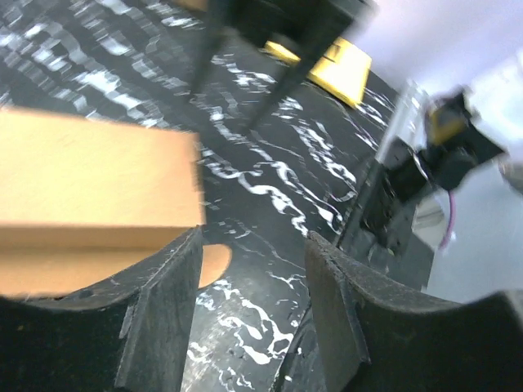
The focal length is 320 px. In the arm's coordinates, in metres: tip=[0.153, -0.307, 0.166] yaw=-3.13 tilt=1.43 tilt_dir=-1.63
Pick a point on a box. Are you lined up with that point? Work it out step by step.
Box: pixel (96, 195)
Going straight down, the gripper lands at: (179, 307)
Offset right in the image ≈ -0.080 m
Offset up in the image ≈ 0.059 m
Image right, in the arm's axes = (cos(yaw), sin(yaw)) = (cos(-3.13), sin(-3.13)) = (-1.000, -0.012)
Image up, in the arm's axes = (-sin(yaw), cos(yaw)) = (0.012, -1.000)
Move = offset right × image right + offset up × image up = -0.080 × (-1.000, -0.012) + 0.059 × (0.012, -1.000) = (0.081, -0.058) m
Target = tip + move = (0.153, -0.307) + (0.081, -0.058) = (0.234, -0.365) m
Distance to move = √(0.081² + (-0.058)²) = 0.100 m
Lined up (within 0.02 m)? 0.100 ≥ 0.02, so no
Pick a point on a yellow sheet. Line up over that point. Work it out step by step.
Yellow sheet: pixel (340, 73)
Going straight down, the gripper lands at: (179, 307)
Offset right in the image ≈ 0.204 m
Offset up in the image ≈ 0.380 m
Image right, in the arm's axes = (cos(yaw), sin(yaw)) = (cos(-3.13), sin(-3.13)) = (-1.000, -0.012)
Image up, in the arm's axes = (-sin(yaw), cos(yaw)) = (0.012, -1.000)
Move = offset right × image right + offset up × image up = 0.204 × (-1.000, -0.012) + 0.380 × (0.012, -1.000) = (-0.199, -0.382) m
Target = tip + move = (0.153, -0.307) + (-0.199, -0.382) = (-0.046, -0.689) m
Distance to move = √((-0.199)² + (-0.382)²) = 0.431 m
Already lined up (within 0.02 m)? 0.431 ≥ 0.02, so no
